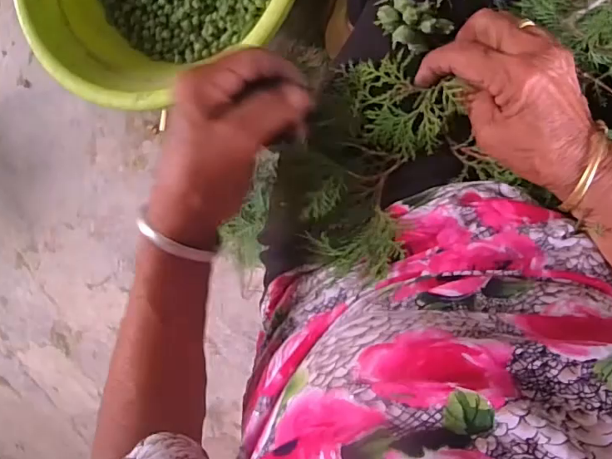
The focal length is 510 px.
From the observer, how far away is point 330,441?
0.636 ft

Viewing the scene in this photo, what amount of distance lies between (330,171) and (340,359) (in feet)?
0.410

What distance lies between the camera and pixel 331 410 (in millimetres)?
217

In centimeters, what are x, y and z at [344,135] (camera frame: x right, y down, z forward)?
(2.6, -6.2, 33.5)

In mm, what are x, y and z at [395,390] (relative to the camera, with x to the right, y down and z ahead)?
(34, 67, 200)

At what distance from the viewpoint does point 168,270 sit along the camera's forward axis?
302 mm

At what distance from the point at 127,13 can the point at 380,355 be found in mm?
718

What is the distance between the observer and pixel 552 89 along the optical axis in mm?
255

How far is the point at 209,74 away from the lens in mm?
290

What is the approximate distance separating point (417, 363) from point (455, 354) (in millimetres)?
16

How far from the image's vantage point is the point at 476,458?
0.572 ft

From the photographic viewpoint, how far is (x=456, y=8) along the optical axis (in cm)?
30.0

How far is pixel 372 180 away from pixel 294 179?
2.01 inches

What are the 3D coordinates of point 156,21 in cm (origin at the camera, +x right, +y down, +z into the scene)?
(-24.2, -30.9, 72.8)

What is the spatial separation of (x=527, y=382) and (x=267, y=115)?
0.201m

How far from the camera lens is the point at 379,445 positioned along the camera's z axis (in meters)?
0.184

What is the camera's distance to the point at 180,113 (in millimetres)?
286
